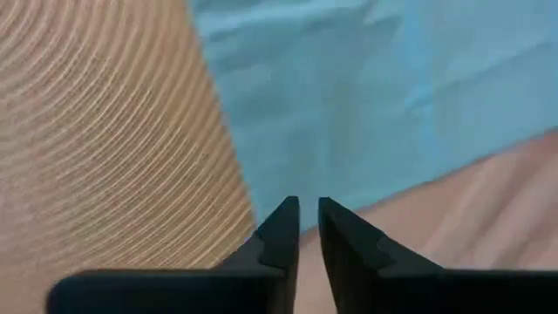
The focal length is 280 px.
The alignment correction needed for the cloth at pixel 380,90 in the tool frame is 5 cm right and 4 cm up.
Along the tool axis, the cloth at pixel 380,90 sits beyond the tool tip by 7 cm.
